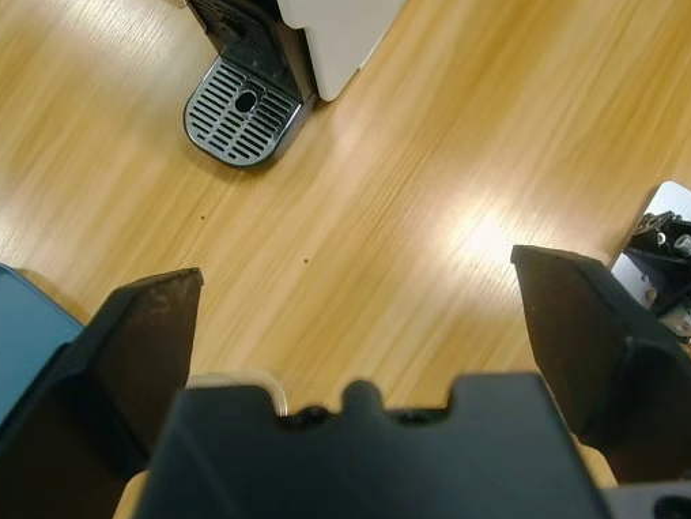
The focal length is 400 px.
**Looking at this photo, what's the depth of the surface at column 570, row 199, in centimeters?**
The depth is 33.7 centimeters.

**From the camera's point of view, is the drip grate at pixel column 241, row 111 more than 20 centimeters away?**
yep

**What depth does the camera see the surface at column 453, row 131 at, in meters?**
Maybe 0.355 meters.

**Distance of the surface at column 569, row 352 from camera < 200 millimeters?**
yep

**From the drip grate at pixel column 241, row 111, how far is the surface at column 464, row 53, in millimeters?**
Around 199 millimeters, point to point.

